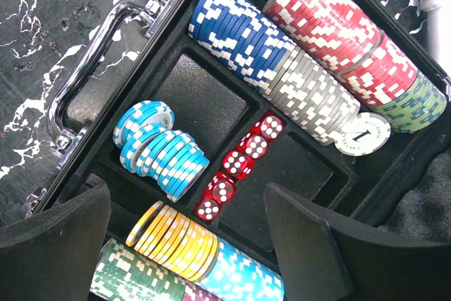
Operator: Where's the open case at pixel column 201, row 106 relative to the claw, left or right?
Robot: right
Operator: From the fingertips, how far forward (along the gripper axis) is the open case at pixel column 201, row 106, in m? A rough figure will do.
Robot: ~0.08 m
